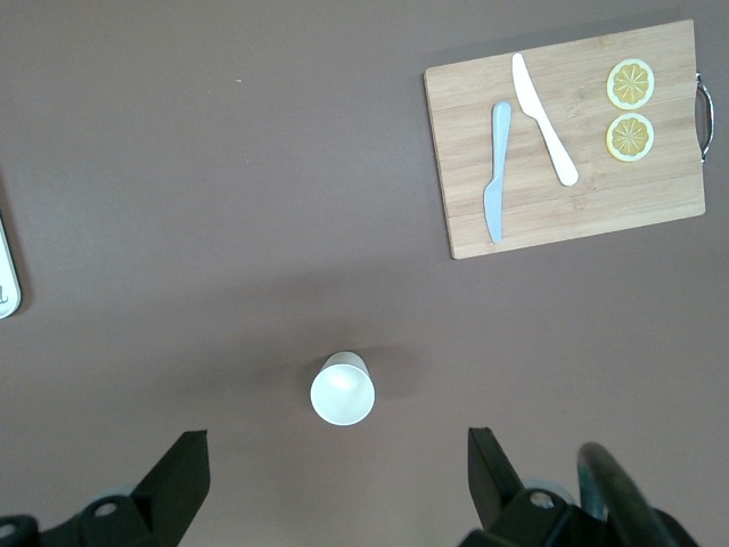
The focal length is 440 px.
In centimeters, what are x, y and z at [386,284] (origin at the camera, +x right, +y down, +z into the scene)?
(2.6, 1.2, 58.7)

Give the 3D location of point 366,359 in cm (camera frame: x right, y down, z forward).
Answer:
(-0.1, 11.5, 60.2)

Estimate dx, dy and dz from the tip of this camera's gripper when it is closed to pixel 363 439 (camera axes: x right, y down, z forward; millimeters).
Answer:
(6, 171, 455)

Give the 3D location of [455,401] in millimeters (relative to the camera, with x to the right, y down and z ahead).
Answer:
(122, 176, 612)

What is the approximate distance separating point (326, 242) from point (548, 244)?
0.29 metres

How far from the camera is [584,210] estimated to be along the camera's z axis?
567 mm

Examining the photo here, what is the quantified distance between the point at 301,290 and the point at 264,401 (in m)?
0.17

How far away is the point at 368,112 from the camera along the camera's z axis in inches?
21.88

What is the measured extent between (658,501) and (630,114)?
549 mm

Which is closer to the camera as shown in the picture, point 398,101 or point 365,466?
point 398,101

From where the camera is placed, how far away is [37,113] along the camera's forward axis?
1.804 ft

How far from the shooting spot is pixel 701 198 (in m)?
0.57

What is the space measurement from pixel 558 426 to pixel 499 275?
236 mm

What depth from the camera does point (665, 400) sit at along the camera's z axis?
0.61 metres

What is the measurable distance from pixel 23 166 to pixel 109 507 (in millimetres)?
624

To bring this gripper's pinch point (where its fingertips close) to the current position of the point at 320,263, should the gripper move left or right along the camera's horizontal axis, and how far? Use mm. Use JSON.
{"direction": "left", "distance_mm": 50}

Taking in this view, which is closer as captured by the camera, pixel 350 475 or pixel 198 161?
pixel 198 161

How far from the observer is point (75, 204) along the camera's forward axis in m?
0.57

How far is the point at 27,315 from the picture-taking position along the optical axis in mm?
587

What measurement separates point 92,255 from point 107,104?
0.639 ft

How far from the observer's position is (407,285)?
0.59 meters

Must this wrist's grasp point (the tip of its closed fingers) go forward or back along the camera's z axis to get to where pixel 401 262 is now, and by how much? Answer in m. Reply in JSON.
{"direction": "forward", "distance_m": 0.420}

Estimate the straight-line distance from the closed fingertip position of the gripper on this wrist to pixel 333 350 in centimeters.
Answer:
43.9

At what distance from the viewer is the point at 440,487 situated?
0.63m
